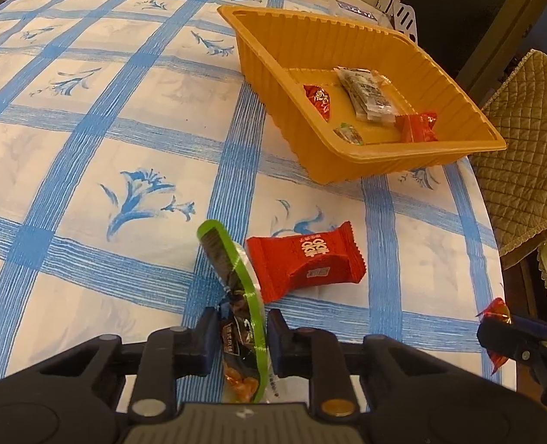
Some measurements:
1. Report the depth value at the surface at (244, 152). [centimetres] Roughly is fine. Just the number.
25
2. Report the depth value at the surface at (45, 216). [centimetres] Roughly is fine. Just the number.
17
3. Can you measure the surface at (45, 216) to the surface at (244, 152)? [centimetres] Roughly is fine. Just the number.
15
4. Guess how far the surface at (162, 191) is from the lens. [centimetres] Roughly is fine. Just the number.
21
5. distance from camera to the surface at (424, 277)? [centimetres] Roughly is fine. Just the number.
24
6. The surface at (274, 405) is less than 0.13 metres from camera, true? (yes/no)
yes
